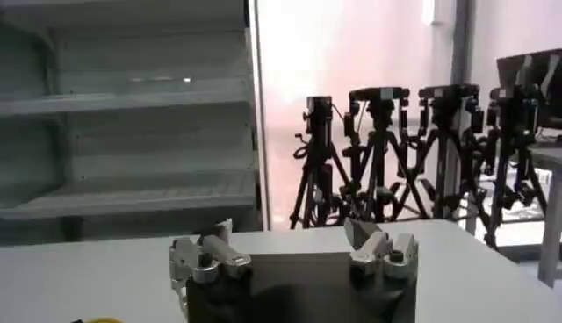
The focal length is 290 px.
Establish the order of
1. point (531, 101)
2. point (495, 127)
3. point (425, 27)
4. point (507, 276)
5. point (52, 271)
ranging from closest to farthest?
point (507, 276) < point (52, 271) < point (531, 101) < point (495, 127) < point (425, 27)

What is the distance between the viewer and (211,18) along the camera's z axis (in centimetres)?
124.3

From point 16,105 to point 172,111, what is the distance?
533 mm

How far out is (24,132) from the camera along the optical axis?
45.17 inches

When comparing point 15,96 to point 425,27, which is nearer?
point 15,96

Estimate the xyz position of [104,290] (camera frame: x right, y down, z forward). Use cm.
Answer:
(-26.7, 18.4, 42.8)

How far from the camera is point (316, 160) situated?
1.157 metres

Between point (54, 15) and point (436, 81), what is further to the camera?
point (436, 81)

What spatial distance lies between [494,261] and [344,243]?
23.6cm

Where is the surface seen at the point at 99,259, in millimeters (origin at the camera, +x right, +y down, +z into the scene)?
(-336, 167, 523)

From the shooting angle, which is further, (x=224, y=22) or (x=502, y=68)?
(x=502, y=68)

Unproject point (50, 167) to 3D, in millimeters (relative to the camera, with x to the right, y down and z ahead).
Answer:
(-1031, 0, 1267)

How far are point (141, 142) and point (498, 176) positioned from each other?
1588mm

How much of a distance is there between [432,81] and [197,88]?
1249 mm

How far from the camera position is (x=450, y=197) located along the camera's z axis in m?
1.176

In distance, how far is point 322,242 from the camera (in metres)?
0.542

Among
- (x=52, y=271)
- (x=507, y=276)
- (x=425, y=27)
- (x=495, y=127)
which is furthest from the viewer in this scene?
(x=425, y=27)

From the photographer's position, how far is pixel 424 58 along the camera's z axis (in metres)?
1.560

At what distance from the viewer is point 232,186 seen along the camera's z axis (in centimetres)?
115.2

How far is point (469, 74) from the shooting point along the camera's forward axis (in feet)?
5.104

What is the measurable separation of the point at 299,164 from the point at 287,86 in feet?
1.314

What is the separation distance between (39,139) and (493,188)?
1.948 meters

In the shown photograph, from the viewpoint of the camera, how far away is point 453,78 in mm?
1585
